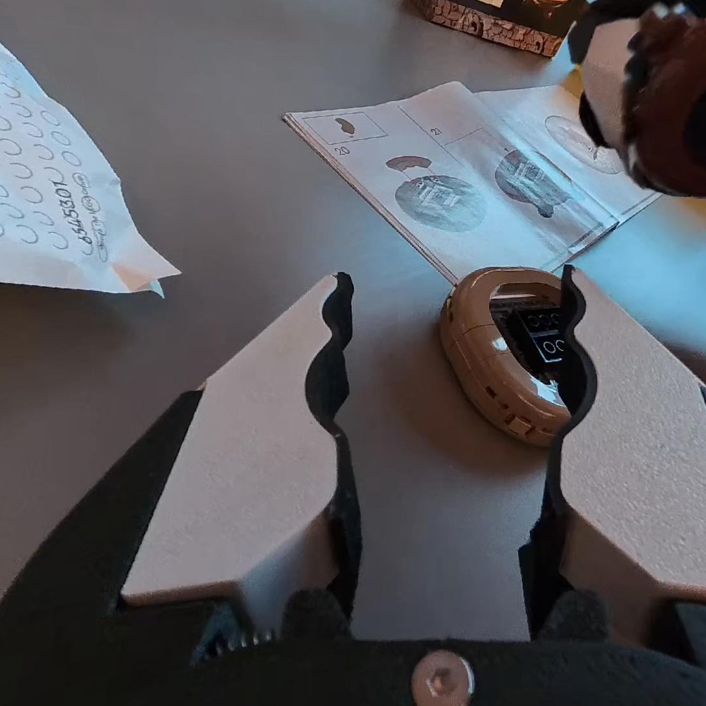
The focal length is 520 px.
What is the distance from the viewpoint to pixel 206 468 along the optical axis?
8.5cm

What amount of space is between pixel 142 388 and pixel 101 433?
19 millimetres

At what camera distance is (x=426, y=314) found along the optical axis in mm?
259

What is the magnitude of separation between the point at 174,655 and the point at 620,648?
47 millimetres

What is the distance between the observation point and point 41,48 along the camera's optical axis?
0.959 ft

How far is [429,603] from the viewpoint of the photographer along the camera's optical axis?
0.587ft

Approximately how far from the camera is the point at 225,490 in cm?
8.1

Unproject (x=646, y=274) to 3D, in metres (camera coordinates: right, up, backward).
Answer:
(0.222, 0.059, -0.353)

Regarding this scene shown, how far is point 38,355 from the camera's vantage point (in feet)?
0.642

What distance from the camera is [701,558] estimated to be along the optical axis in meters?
0.059

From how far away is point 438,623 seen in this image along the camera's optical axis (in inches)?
6.92

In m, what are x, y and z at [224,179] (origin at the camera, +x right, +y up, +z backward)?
(-0.060, 0.088, -0.275)

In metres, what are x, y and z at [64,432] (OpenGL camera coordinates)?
(-0.084, -0.023, -0.184)

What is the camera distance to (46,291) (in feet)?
0.691
